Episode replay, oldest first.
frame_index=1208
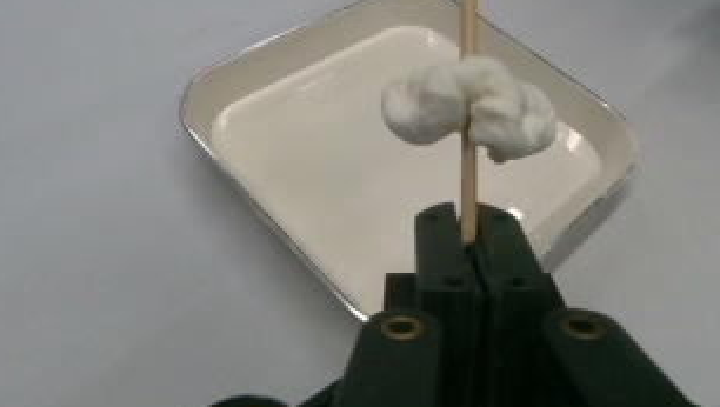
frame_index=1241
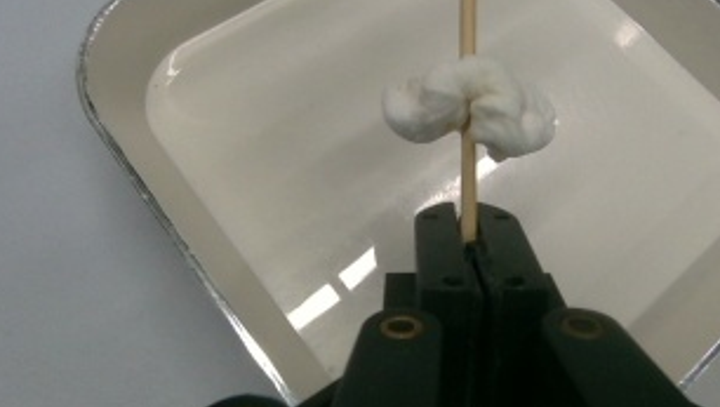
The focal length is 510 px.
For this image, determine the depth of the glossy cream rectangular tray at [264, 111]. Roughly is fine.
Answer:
0.14 meters.
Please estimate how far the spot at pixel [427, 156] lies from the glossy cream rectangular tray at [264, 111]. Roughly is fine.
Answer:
0.04 meters.
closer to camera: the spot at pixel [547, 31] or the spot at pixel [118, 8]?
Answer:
The spot at pixel [118, 8].
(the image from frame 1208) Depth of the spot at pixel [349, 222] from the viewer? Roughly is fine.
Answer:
0.20 meters.
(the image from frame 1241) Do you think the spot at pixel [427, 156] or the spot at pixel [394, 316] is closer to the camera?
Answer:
The spot at pixel [394, 316].
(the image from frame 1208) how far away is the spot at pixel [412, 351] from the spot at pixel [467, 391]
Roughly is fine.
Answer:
0.02 meters.
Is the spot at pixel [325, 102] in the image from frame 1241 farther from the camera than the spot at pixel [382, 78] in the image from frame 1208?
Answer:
No.
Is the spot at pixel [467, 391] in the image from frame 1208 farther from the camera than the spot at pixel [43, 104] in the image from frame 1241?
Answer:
No.
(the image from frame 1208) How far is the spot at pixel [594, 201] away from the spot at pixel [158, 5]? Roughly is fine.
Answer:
0.23 meters.
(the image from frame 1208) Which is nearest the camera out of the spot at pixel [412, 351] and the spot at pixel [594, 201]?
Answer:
The spot at pixel [412, 351].
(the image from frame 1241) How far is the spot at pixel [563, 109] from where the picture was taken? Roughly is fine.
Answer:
0.14 meters.
